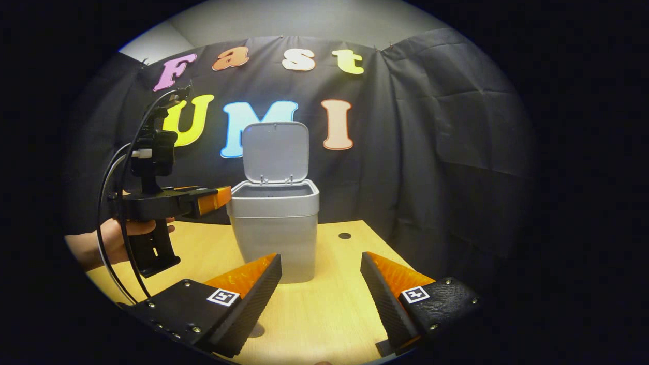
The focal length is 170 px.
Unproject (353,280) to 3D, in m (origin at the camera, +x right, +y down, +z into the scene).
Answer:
(0.083, 0.308, 0.377)

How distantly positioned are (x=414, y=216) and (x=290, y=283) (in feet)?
2.42

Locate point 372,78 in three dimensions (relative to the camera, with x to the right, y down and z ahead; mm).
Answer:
(289, -706, 772)

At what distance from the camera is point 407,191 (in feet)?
2.72

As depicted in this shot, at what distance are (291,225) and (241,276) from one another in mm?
225

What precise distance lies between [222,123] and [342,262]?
0.81m

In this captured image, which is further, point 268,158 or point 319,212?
point 319,212

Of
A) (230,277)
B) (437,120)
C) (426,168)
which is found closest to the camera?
(230,277)

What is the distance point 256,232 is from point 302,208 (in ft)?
0.37

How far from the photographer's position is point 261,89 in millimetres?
624

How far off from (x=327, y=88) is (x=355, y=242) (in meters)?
0.83

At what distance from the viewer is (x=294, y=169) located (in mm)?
479

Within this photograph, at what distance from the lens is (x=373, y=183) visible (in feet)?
2.83

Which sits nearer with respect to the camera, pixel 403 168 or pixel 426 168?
pixel 426 168

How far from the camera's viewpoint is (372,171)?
0.85 meters

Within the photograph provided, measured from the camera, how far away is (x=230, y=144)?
0.62 meters

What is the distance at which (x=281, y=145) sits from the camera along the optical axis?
0.45 m

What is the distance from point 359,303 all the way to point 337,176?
2.084ft

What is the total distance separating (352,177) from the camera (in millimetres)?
832

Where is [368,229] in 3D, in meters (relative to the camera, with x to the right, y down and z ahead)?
(0.205, 0.250, 0.723)

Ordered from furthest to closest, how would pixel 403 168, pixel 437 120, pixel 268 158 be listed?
pixel 403 168 → pixel 437 120 → pixel 268 158

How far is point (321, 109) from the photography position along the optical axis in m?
0.72
